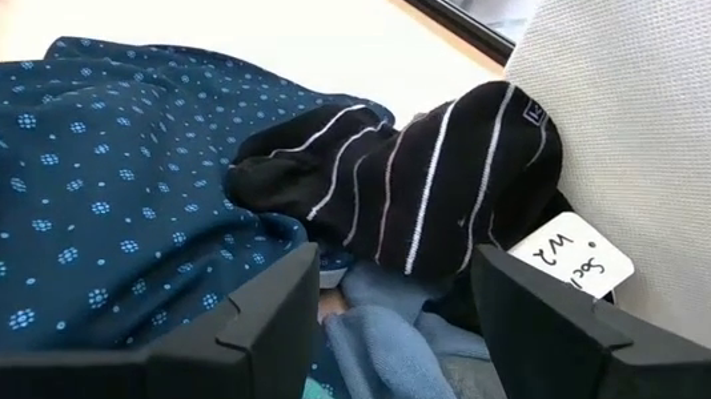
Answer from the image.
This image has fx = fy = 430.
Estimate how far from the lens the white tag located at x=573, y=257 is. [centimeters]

17.3 cm

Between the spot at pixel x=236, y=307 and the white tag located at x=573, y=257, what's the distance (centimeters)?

14.8 cm

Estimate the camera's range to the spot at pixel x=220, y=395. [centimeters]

4.4 cm

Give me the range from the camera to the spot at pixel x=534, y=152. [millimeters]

172 mm

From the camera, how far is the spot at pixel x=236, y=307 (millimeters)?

70 mm

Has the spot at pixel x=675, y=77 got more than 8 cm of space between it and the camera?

yes

